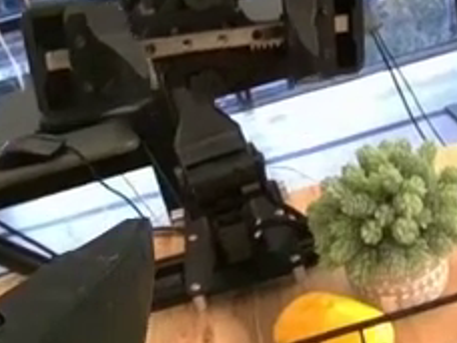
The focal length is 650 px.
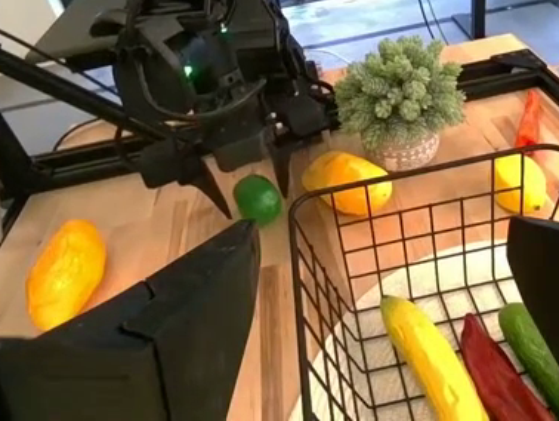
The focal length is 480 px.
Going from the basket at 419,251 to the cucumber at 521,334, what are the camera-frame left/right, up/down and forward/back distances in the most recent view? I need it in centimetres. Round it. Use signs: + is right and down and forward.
6, 4, -11
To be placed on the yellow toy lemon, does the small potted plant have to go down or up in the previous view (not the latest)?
down
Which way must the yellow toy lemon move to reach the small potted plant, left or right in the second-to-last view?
right
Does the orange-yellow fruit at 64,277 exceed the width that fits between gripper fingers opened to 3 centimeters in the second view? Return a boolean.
true
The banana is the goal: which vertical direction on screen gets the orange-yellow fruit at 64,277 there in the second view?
down
